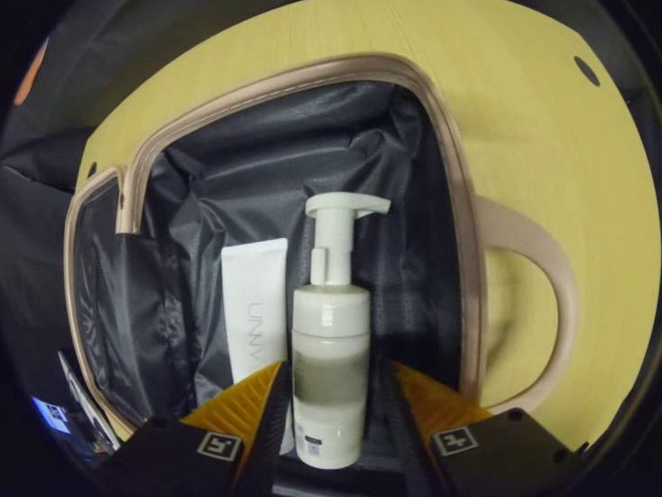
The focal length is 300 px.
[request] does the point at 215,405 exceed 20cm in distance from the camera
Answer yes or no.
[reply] No.
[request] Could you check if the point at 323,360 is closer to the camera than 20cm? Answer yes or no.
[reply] Yes.
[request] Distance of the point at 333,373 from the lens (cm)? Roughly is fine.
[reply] 13
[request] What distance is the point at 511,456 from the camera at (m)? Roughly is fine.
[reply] 0.05
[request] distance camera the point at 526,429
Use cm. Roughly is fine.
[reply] 6
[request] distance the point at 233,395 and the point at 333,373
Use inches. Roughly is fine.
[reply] 2
